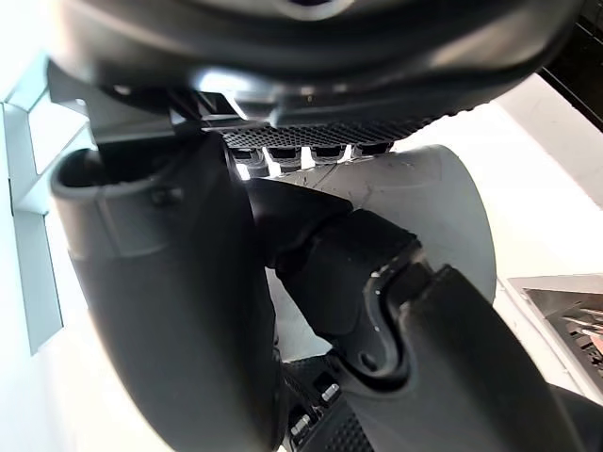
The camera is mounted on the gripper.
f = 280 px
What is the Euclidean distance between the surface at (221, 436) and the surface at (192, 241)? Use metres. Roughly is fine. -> 0.05 m
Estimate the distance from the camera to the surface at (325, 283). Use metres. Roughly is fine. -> 0.06 m
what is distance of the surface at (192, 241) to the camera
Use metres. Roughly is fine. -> 0.05 m
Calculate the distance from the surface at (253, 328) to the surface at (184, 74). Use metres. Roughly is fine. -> 0.05 m
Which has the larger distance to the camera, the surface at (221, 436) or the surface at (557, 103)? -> The surface at (557, 103)
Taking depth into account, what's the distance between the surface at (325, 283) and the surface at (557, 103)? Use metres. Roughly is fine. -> 0.30 m
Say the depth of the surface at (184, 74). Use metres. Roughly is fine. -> 0.05 m
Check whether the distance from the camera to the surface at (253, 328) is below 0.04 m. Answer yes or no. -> No
